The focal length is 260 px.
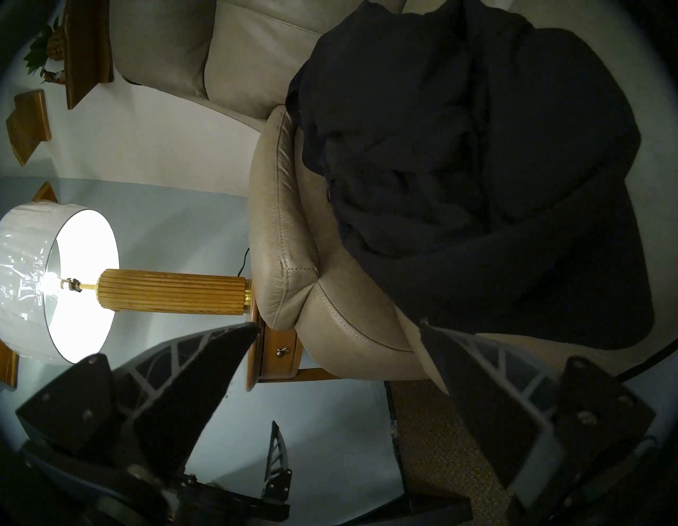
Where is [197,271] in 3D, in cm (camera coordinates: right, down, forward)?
(-64.6, 6.3, 117.2)

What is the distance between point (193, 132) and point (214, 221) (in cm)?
45.4

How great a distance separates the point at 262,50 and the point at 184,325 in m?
1.003

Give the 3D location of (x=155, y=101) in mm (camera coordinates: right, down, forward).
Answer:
(-804, -697, 999)

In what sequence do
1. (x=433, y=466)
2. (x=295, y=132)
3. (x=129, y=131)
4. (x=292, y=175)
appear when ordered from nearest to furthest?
(x=292, y=175), (x=295, y=132), (x=433, y=466), (x=129, y=131)

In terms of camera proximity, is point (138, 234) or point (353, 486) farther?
point (138, 234)

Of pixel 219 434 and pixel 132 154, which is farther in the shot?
pixel 132 154

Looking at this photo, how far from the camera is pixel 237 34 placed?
1.418 feet

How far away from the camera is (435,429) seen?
821 millimetres

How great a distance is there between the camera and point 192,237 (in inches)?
49.15

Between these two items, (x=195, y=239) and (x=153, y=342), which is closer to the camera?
(x=153, y=342)

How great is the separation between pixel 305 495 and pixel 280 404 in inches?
13.87

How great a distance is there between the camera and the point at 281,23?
394mm

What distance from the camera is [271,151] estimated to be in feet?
1.360

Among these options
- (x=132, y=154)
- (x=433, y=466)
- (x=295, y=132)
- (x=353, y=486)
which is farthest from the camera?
(x=132, y=154)

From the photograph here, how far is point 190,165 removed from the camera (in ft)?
4.271

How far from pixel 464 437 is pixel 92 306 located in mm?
1281

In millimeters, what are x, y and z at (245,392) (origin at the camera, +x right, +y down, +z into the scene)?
(-355, 528, 964)

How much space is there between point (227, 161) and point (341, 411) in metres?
1.333

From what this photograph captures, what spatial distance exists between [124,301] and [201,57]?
2.154 feet

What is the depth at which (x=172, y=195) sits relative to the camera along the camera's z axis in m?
1.349

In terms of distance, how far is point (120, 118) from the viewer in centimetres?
101.7

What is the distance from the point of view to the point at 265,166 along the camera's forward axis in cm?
39.4
